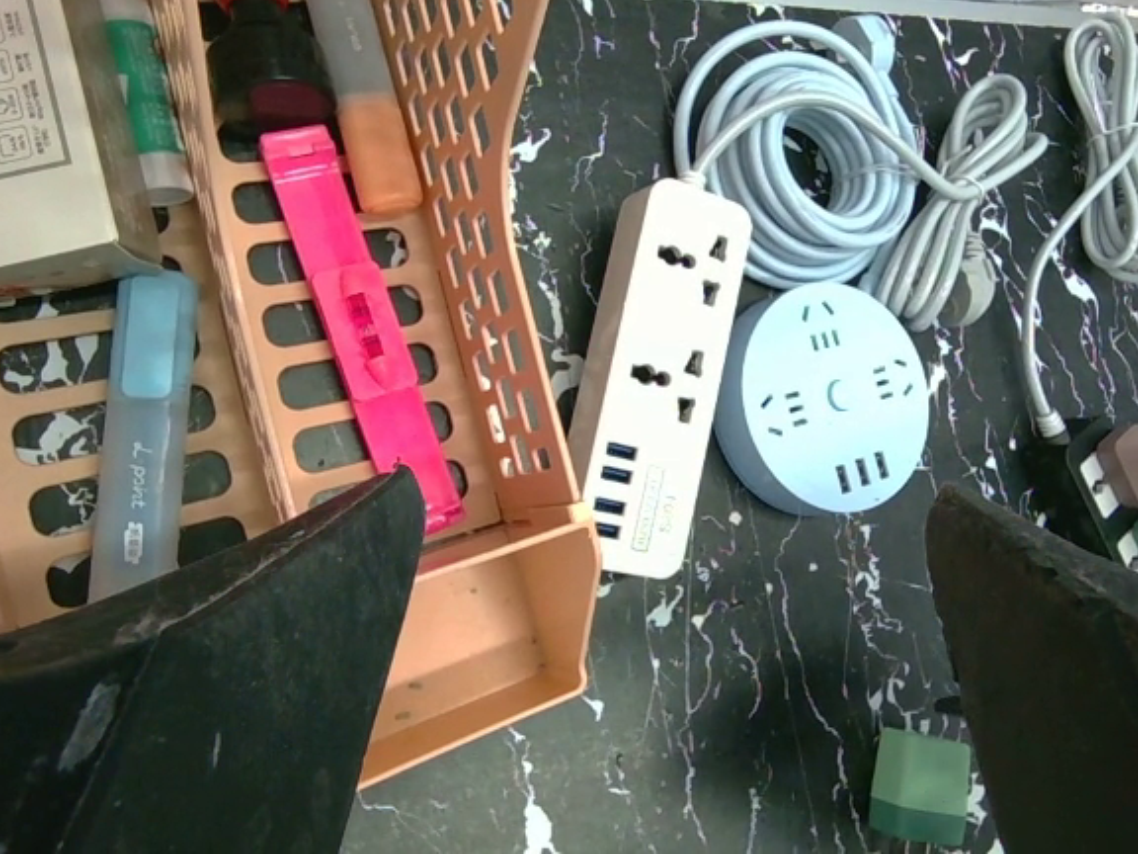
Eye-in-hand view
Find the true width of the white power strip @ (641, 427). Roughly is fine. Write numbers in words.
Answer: six centimetres
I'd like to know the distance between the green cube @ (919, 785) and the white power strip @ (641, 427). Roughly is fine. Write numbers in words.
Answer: twenty-one centimetres
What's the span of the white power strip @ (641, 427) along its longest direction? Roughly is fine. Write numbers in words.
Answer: sixteen centimetres
